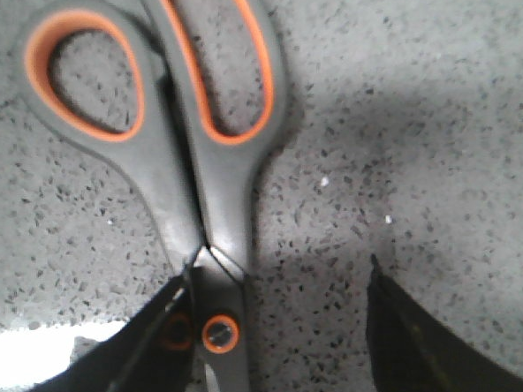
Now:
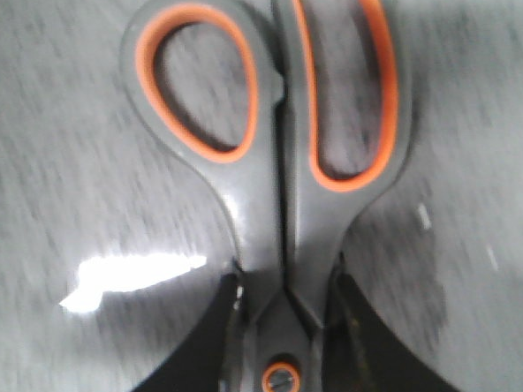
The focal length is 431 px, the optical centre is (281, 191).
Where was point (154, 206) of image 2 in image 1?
[71, 183]
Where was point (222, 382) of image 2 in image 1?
on the gripper
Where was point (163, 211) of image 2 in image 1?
[81, 189]
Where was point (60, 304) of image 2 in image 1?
out of view
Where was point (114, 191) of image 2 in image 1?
[31, 169]
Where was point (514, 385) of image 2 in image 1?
hidden
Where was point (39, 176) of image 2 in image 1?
out of view
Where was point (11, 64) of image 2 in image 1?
out of view
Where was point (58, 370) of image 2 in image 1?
out of view
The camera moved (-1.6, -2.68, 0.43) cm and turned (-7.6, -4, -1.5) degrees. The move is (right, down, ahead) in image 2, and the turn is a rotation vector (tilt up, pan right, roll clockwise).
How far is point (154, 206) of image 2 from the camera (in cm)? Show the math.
Match in image 1: (71, 183)
Lens distortion: small
Corrected for the turn = (71, 183) rotated by (7.6, 4, 1.5) degrees = (106, 121)
Parallax in y = 121 - 206 = -85 px
Pixels from centre = 121 - 191 = -70 px
Depth = (focal length * move down - pixels from centre * move ahead) / parallax = (431 * (-2.68) - (-70) * 0.43) / (-85) = (-1155.08 - (-30.1)) / (-85) = -1124.98 / (-85) = 13.2 cm
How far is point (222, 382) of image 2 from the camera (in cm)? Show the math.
Match in image 1: it moves with the camera, so can't triangulate
Depth by eye ≈ 8.7 cm
